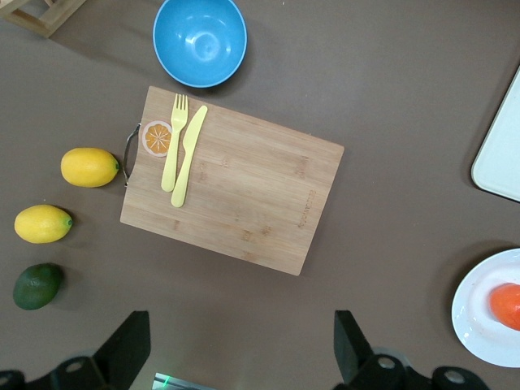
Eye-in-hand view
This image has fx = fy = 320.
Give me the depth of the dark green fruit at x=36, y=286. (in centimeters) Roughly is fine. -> Roughly 53 cm.
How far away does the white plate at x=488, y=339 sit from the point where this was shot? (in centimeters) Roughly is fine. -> It's about 58 cm away.
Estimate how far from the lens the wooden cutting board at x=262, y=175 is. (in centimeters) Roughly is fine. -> Approximately 52 cm.
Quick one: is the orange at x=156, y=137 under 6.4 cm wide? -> yep
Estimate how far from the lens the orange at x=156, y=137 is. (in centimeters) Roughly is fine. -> Close to 51 cm.
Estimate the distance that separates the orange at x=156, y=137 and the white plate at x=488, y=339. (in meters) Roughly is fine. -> About 0.70 m.
